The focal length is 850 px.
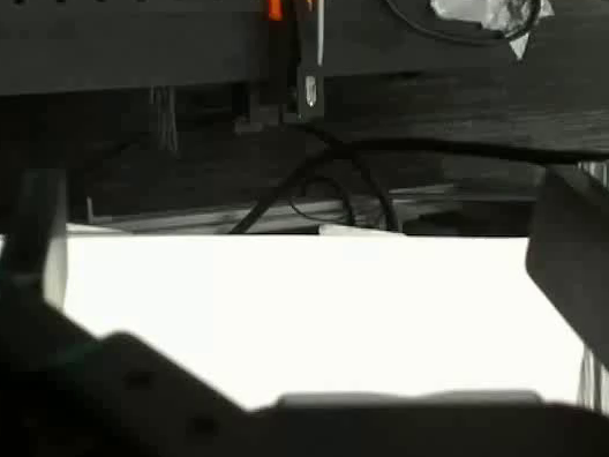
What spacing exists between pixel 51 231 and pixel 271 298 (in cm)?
43.2

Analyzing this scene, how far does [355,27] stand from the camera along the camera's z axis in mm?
581

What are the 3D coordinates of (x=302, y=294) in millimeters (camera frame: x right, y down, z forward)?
(-3, 43, 564)

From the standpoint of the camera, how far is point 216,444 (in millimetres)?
80

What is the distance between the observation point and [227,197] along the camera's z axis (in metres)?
1.364

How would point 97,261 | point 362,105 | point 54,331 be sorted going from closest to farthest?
point 54,331, point 97,261, point 362,105

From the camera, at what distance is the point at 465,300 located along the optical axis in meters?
0.616

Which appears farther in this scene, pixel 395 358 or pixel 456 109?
pixel 456 109

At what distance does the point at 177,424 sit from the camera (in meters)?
0.082

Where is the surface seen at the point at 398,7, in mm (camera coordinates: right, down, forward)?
(63, -151, 588)

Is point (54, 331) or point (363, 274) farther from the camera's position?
point (363, 274)

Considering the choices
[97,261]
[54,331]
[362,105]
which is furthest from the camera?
[362,105]

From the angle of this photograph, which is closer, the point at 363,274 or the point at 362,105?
the point at 363,274

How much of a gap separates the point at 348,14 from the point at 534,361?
283 millimetres

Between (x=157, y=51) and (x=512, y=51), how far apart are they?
0.873 feet

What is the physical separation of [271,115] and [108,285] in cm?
17.9

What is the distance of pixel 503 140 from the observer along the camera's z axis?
5.218ft

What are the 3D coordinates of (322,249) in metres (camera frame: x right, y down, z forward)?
(0.010, 0.014, 0.568)

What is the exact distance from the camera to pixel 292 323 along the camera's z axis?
1.847 feet

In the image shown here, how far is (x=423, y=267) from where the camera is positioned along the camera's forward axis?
1.964 ft

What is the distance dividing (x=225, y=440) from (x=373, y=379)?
0.524m

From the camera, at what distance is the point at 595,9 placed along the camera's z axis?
1.641 m
